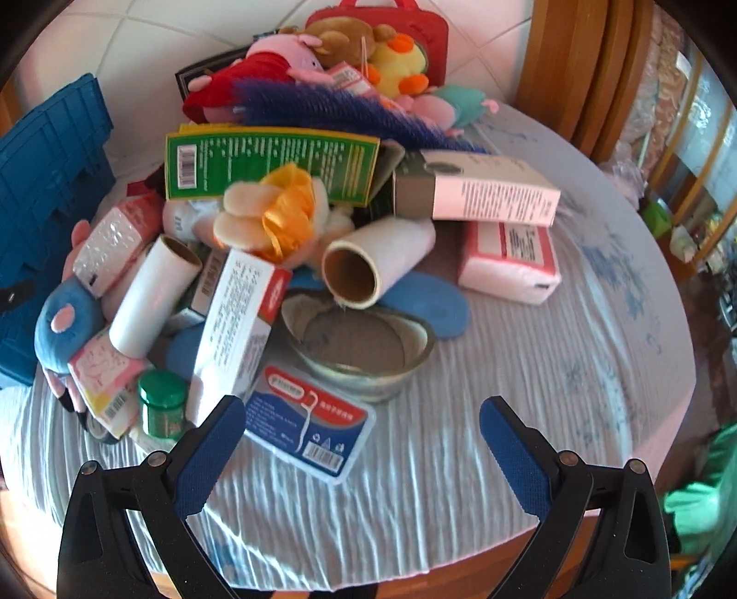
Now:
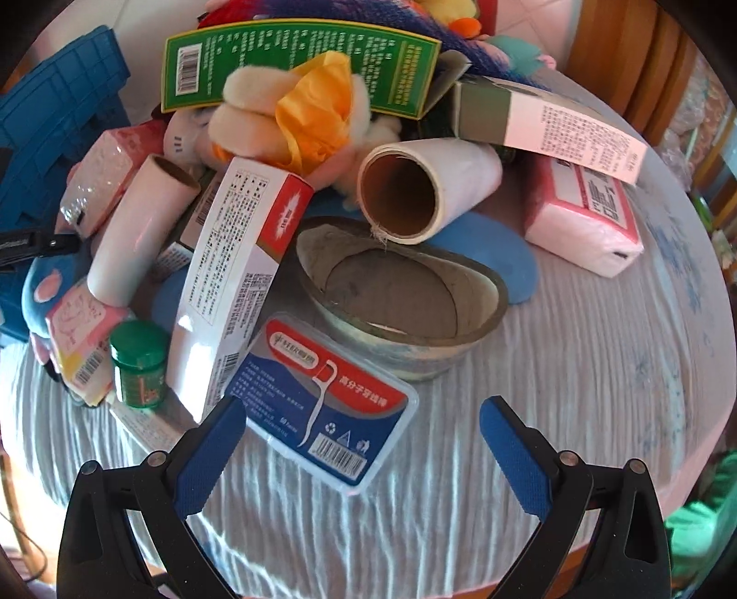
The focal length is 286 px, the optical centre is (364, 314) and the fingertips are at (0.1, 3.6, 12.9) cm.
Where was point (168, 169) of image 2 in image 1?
[177, 251]
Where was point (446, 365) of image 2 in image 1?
[396, 389]
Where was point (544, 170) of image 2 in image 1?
[471, 227]
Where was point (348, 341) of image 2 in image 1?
[323, 377]
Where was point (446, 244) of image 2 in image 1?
[390, 302]
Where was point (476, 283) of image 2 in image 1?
[411, 329]
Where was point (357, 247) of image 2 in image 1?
[325, 306]
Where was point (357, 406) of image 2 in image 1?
[333, 421]
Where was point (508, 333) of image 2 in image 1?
[445, 361]
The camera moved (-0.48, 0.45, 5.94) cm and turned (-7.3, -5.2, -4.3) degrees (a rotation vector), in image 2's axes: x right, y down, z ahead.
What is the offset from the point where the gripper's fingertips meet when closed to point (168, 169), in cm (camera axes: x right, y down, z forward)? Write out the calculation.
Same point in image 1: (177, 251)
Lens distortion: too large to triangulate
Depth ≈ 15.0 cm
Right of the camera ≈ -14.2 cm
Down from the camera ≈ -10.4 cm
From the fingertips = (right, down, depth) − fingertips = (-14.2, -10.4, 15.0) − (0.1, 3.6, 12.9) = (-14.3, -14.0, 2.1) cm
Between the fingers? no
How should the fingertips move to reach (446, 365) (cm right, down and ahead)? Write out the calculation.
Same point in image 1: (396, 389)
Lens distortion: too large to triangulate
Depth ≈ 14.3 cm
Right of the camera ≈ 4.3 cm
Down from the camera ≈ 2.7 cm
From the fingertips = (right, down, depth) − fingertips = (4.3, 2.7, 14.3) − (0.1, 3.6, 12.9) = (4.2, -0.9, 1.4) cm
Between the fingers? no
